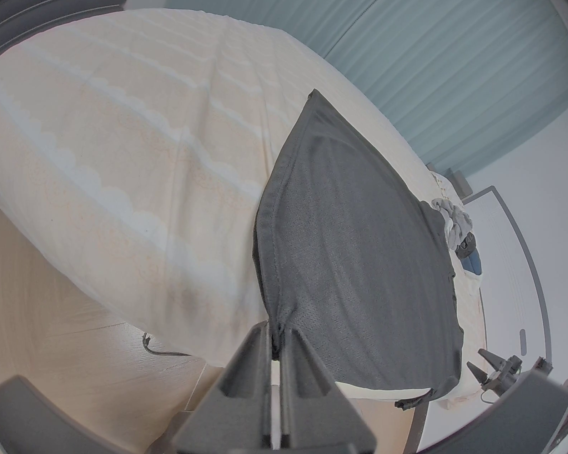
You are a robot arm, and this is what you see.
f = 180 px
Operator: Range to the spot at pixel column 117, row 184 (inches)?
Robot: Estimated at 3.5 in.
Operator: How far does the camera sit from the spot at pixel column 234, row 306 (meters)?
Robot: Approximately 0.111 m.
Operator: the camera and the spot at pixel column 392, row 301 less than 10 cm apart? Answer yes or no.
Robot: no
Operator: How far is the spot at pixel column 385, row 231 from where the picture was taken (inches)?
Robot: Approximately 10.0 in.
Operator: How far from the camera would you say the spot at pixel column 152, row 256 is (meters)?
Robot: Roughly 0.091 m from the viewpoint.
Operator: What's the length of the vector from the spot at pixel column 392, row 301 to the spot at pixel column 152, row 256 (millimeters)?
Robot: 252 mm
